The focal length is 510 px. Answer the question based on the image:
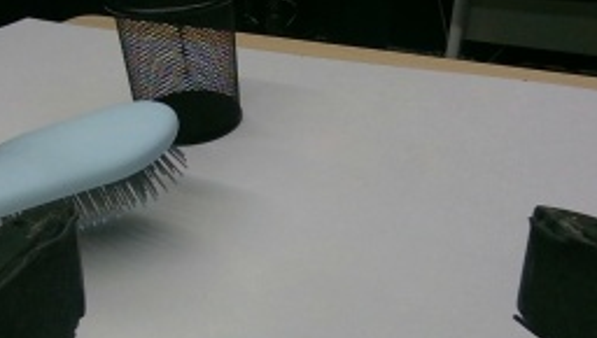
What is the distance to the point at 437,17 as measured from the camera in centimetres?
187.2

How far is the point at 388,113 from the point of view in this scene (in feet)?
1.31

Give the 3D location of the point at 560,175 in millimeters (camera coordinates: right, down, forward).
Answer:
(159, 5, 324)

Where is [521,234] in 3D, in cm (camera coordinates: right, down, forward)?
(11.8, 3.5, 27.8)

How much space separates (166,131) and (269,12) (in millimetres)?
1834

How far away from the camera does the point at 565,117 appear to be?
0.39 metres

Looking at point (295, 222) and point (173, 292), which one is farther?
point (295, 222)

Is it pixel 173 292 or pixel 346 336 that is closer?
pixel 346 336

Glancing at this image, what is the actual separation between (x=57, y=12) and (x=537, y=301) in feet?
5.85

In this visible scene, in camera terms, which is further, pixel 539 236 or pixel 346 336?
pixel 346 336

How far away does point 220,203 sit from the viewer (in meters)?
0.30

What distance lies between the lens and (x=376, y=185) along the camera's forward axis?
319mm

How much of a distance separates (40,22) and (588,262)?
2.279ft

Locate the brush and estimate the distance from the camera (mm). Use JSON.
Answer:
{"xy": [66, 155], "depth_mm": 239}

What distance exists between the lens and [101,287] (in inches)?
9.67

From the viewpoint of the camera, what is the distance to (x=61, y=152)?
0.791 feet

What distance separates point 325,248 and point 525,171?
0.15m

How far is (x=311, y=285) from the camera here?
247 millimetres
